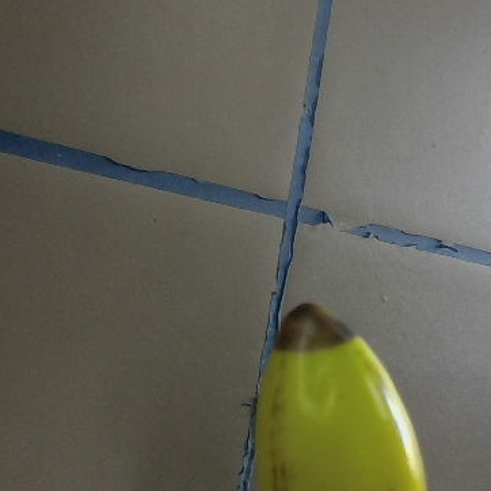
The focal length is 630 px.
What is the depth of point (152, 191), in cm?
32.3
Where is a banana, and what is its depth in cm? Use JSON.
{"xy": [335, 436], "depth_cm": 13.4}
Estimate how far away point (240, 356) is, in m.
0.35
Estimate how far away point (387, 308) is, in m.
0.41
